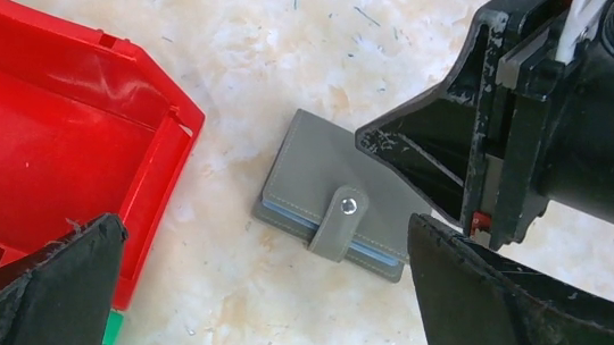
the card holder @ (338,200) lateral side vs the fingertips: right
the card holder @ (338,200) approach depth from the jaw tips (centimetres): 8.8
